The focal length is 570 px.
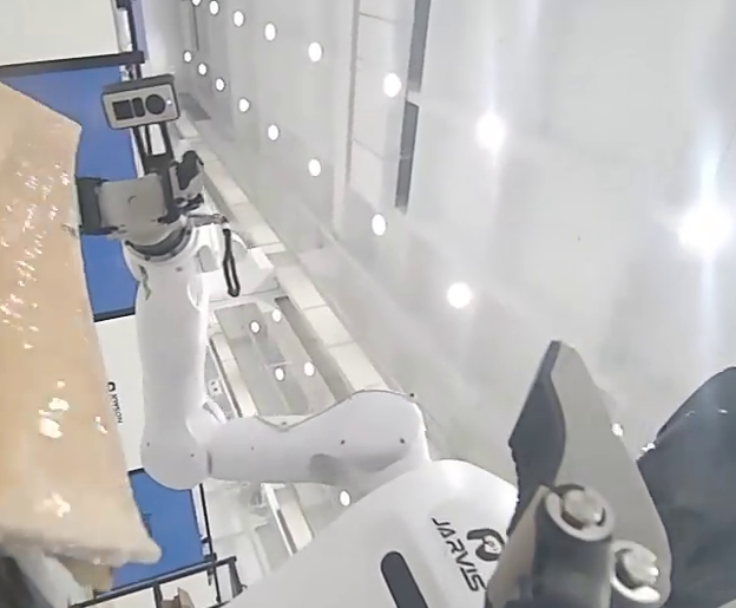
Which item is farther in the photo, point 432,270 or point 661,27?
point 432,270

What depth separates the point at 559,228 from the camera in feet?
16.857

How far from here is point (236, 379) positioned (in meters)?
6.899

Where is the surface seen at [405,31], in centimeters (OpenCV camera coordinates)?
(35.1, -262.5, 563.0)

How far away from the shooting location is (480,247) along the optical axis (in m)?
5.768

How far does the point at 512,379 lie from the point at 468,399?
1.879ft

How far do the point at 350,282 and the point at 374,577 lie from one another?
6555 millimetres

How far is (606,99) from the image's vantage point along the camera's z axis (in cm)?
458.8

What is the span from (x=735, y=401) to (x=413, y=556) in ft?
1.059

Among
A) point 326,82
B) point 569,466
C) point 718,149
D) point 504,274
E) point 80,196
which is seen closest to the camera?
point 569,466

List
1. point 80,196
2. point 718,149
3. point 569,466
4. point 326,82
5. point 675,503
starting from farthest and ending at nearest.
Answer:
point 326,82 → point 718,149 → point 675,503 → point 80,196 → point 569,466

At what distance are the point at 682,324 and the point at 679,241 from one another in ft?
2.096

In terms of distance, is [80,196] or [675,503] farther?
[675,503]

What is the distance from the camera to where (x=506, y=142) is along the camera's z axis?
5261mm

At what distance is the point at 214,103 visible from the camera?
7.875 m

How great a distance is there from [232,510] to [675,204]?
4729 mm

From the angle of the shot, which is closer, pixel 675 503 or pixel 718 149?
pixel 675 503

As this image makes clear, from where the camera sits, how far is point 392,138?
6.143 m

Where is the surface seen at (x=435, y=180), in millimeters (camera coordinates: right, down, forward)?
(663, -1232, 5870)

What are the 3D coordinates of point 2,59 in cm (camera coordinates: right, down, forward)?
(-165.7, -113.1, 236.5)

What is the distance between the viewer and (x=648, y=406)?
5.033 metres

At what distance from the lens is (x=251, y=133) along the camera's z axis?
7.817 m

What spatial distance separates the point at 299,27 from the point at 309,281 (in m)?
3.052
